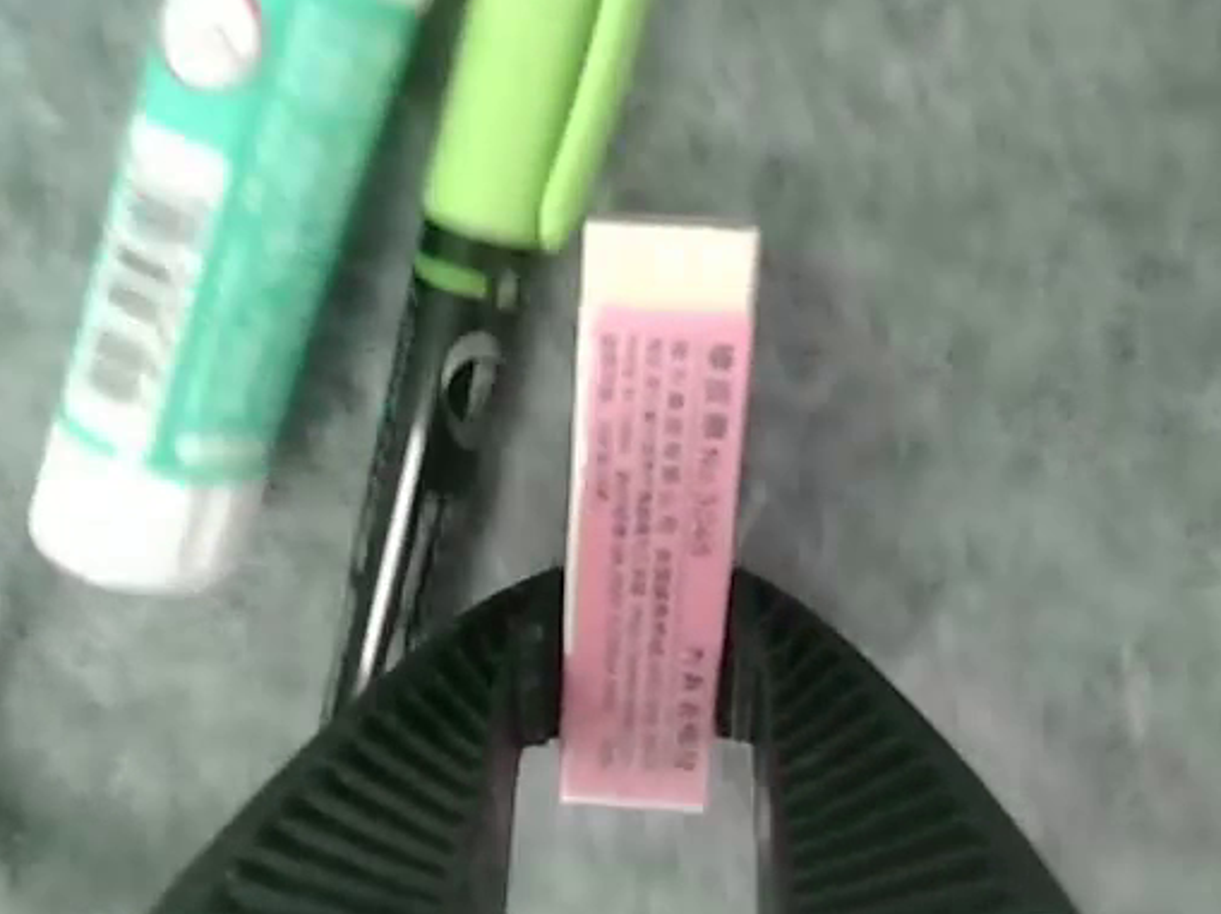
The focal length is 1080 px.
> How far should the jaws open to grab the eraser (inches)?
Roughly 0.7 inches.
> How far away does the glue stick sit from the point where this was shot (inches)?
Its depth is about 3.8 inches.
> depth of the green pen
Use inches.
Its depth is about 3.8 inches.
